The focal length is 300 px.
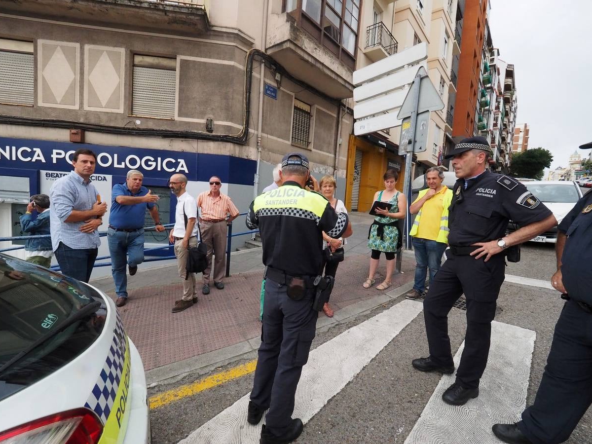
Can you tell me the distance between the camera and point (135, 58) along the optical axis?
7.81m

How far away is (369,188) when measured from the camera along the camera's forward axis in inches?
589

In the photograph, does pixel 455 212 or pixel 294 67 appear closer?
pixel 455 212

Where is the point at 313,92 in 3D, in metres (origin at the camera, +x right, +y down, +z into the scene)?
(0.59, -4.43, 10.43)

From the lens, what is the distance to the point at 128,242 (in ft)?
13.5

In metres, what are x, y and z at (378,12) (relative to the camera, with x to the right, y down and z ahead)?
(3.54, -9.10, 13.28)

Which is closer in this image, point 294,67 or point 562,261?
point 562,261

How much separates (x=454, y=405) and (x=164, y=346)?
267cm

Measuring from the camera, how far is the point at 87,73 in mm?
7565

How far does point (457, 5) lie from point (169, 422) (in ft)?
92.7

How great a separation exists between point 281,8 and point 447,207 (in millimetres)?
7963

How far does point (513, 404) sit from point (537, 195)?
8004mm

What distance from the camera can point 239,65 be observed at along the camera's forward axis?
8.05m

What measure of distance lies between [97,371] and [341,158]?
12127mm

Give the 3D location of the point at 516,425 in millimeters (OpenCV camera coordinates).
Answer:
(1406, 1302, 1984)

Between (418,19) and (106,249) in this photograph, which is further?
(418,19)

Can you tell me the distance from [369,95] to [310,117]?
4875 mm

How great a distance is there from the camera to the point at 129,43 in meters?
7.61

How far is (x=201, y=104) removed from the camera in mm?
7939

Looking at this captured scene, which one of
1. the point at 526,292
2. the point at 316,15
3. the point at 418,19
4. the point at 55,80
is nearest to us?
the point at 526,292

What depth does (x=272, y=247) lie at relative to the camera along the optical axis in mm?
2065

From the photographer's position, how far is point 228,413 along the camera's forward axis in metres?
2.17

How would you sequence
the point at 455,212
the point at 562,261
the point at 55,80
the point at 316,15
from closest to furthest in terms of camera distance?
the point at 562,261 → the point at 455,212 → the point at 55,80 → the point at 316,15
